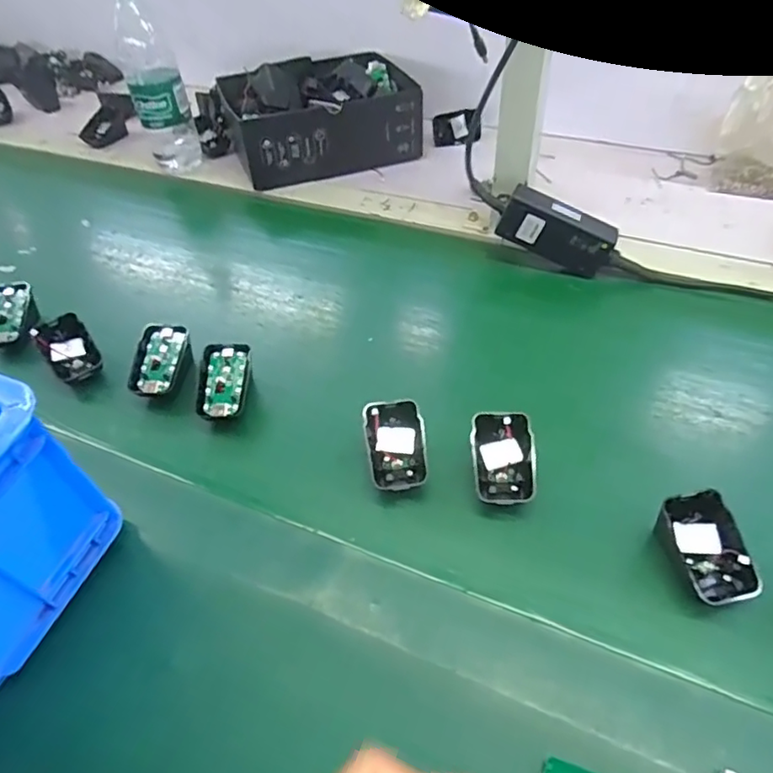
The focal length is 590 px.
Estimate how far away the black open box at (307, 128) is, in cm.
81.3
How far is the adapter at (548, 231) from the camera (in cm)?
60.7
